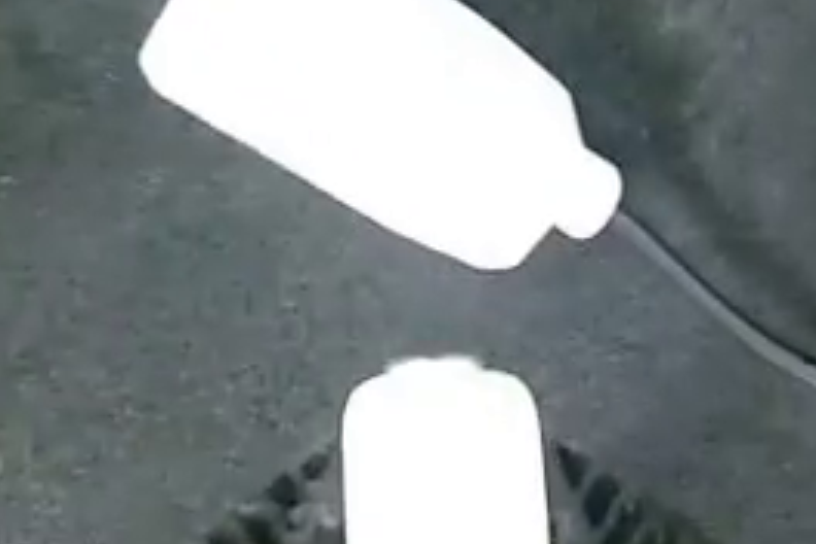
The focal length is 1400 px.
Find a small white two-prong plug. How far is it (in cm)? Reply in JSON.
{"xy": [446, 527], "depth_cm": 11.5}
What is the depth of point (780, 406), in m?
0.203
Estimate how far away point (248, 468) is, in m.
0.212
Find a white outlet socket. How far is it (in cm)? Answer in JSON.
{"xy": [378, 115], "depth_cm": 15.6}
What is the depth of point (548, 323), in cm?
19.8
